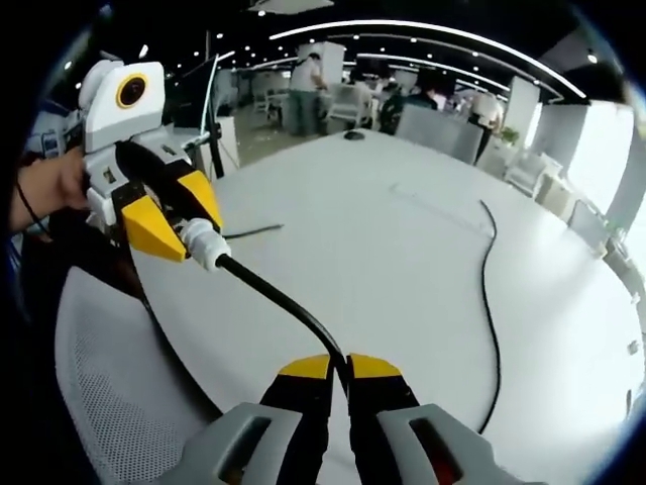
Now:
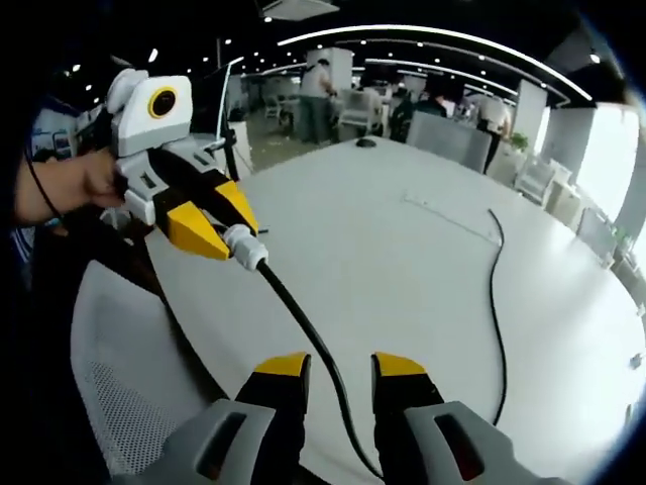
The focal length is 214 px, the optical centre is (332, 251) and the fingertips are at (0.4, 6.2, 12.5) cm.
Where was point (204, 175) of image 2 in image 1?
[168, 166]
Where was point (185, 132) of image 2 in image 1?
[156, 123]
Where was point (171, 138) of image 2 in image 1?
[140, 130]
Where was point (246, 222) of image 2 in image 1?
[209, 216]
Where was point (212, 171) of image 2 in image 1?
[178, 161]
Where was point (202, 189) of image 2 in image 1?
[166, 182]
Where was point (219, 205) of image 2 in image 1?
[181, 198]
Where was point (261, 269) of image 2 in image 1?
[228, 267]
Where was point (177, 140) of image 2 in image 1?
[146, 132]
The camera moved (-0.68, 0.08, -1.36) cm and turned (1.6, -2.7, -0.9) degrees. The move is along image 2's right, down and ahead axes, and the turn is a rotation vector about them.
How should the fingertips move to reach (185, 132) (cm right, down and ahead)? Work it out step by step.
Same point in image 1: (156, 123)
Lens distortion: too large to triangulate
Estimated depth ≈ 14.5 cm
Right of the camera ≈ -14.2 cm
Down from the camera ≈ -11.4 cm
Offset = (right, down, depth) - fingertips = (-14.2, -11.4, 14.5) - (0.4, 6.2, 12.5) = (-14.6, -17.6, 2.0) cm
Between the fingers? no
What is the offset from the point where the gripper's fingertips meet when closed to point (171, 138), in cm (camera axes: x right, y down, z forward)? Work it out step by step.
Same point in image 1: (140, 130)
Lens distortion: too large to triangulate
Estimated depth ≈ 13.3 cm
Right of the camera ≈ -14.8 cm
Down from the camera ≈ -10.3 cm
Offset = (right, down, depth) - fingertips = (-14.8, -10.3, 13.3) - (0.4, 6.2, 12.5) = (-15.2, -16.5, 0.8) cm
Between the fingers? no
